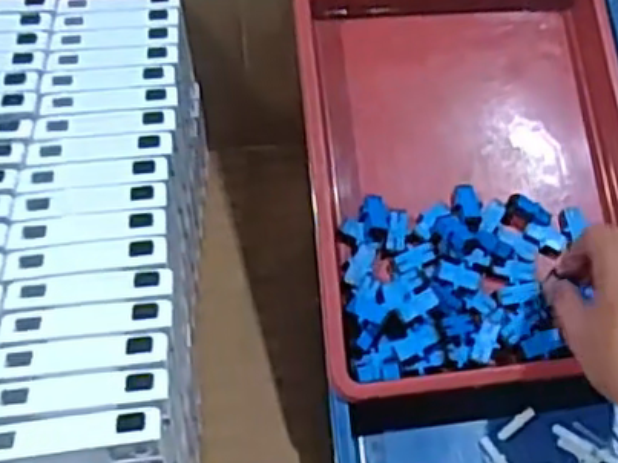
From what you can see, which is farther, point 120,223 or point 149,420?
point 120,223

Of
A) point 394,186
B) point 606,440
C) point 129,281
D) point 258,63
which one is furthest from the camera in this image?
point 258,63

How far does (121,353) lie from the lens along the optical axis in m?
0.459

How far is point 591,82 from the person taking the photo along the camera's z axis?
643mm

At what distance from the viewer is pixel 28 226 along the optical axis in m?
0.515

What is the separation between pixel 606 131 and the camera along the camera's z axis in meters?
0.628

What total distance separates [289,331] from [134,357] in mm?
225

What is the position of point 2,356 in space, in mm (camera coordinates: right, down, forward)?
(-152, 62, 462)

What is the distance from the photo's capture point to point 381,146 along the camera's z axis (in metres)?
0.642

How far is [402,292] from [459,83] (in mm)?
176

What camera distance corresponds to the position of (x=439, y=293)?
1.935ft

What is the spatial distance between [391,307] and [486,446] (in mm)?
113

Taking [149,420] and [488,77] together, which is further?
[488,77]

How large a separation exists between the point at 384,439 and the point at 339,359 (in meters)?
0.068

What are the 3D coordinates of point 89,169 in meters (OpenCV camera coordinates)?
(-0.131, -0.038, 0.544)

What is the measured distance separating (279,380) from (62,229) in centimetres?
20.4

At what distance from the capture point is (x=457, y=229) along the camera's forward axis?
60.1 cm

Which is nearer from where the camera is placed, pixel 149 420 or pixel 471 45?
pixel 149 420

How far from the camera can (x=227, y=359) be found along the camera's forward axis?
652 mm

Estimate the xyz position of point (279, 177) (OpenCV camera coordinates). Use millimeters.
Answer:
(-24, -47, 752)

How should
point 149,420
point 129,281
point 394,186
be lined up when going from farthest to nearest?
point 394,186, point 129,281, point 149,420

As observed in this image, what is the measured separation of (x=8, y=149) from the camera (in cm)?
55.5

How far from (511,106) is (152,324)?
34.0cm
